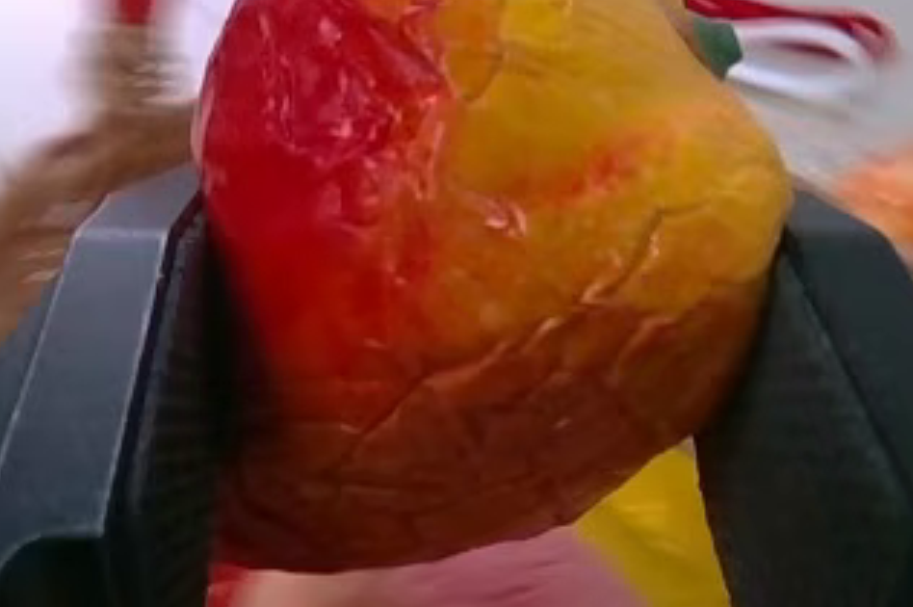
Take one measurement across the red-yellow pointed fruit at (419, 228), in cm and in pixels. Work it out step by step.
True size ≈ 3.9 cm
Opposite edges: (213, 238), (787, 212)
Size in pixels = √((787 − 213)² + (238 − 212)²) = 575 px
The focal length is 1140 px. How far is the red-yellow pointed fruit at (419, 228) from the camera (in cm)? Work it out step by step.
Distance from the camera = focal length × true size / size in pixels = 1140 × 3.9 / 575 = 7.7 cm
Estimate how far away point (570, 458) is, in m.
0.076
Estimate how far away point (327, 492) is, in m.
0.077
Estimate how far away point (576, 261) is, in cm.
7.0
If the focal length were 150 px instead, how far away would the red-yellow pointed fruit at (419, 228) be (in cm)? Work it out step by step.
Distance from the camera = focal length × true size / size in pixels = 150 × 3.9 / 575 = 1.0 cm
